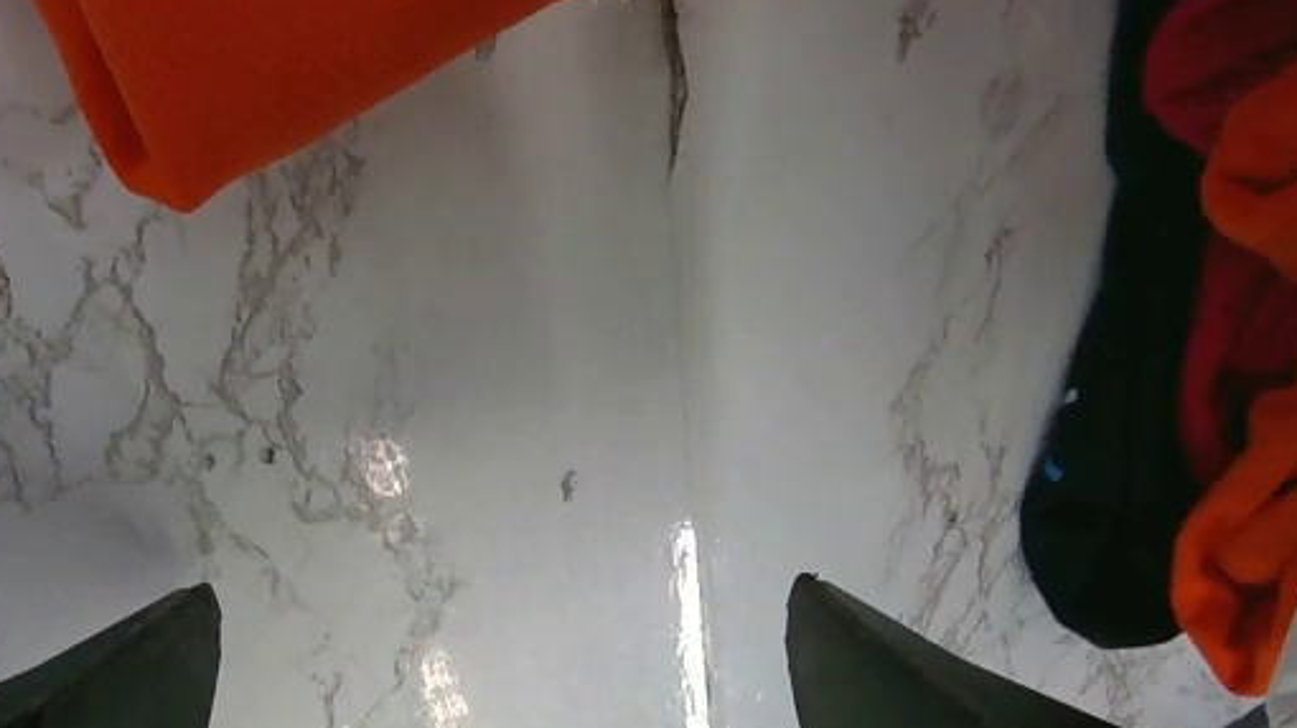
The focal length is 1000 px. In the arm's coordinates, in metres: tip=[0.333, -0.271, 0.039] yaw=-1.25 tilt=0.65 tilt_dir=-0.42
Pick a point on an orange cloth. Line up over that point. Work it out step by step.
Orange cloth: pixel (227, 11)
Spot straight below the gripper: (422, 531)
Offset right in the picture ≈ -0.032 m
Offset up in the picture ≈ 0.080 m
Picture right, in the arm's axes = (cos(yaw), sin(yaw)) = (cos(-1.25), sin(-1.25)) = (0.315, -0.949)
Picture up, in the arm's axes = (-sin(yaw), cos(yaw)) = (0.949, 0.315)
Move = offset right × picture right + offset up × picture up = -0.032 × (0.315, -0.949) + 0.080 × (0.949, 0.315) = (0.066, 0.056) m
New position = tip + move = (0.333, -0.271) + (0.066, 0.056) = (0.399, -0.215) m
Length of the move = √(0.066² + 0.056²) = 0.087 m
Lined up already (within 0.02 m)? 0.087 ≥ 0.02, so no
